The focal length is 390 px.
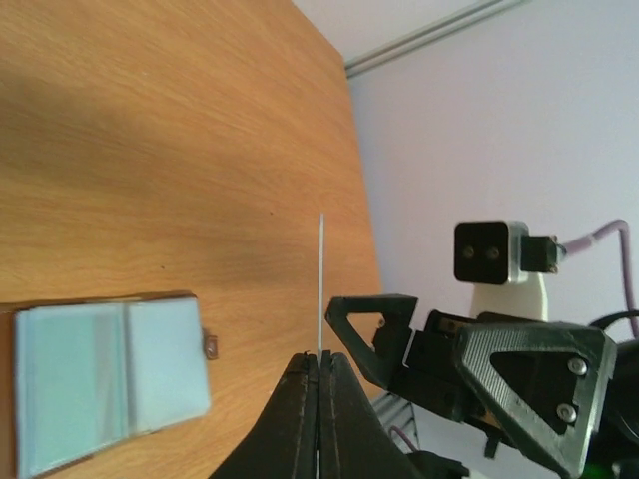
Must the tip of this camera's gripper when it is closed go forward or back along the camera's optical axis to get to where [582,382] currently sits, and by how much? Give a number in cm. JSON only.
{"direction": "forward", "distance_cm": 7.8}

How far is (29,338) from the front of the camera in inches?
9.17

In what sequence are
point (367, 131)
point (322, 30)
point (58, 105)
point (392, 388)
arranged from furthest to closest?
point (367, 131), point (322, 30), point (58, 105), point (392, 388)

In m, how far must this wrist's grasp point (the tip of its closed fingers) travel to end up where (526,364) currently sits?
0.157

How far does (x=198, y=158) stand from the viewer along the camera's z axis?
1.331 feet

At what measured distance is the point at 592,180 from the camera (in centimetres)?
65.3

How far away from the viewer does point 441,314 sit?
277mm

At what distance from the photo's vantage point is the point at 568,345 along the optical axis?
0.568 ft

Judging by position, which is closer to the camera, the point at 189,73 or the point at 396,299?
the point at 396,299

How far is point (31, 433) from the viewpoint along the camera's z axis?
0.736 feet

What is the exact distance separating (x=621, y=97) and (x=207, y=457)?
2.616 ft

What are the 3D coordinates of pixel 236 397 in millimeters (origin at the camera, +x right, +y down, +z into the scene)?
(-79, 158, 382)

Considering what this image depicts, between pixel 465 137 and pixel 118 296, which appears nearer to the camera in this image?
pixel 118 296

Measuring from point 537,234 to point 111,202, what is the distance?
671 mm

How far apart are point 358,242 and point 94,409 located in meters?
0.534

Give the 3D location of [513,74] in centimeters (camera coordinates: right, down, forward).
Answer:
(37.2, -30.6, 73.1)

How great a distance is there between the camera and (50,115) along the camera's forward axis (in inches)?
11.05

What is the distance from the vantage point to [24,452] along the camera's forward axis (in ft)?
0.723

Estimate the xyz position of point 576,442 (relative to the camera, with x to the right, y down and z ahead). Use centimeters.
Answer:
(11.2, 8.8, 16.6)

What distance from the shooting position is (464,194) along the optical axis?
0.754 metres

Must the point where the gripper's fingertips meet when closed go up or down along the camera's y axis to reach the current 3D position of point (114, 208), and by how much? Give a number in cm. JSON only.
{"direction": "up", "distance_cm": 5.7}

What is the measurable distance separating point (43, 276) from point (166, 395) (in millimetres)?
124

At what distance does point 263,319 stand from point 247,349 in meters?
0.043

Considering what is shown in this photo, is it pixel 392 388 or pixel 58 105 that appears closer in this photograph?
pixel 392 388

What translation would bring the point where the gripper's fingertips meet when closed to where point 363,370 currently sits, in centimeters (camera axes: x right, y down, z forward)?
(3.0, 5.2, 15.4)

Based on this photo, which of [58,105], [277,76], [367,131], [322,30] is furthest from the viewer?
[367,131]

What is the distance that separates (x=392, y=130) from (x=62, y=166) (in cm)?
68.2
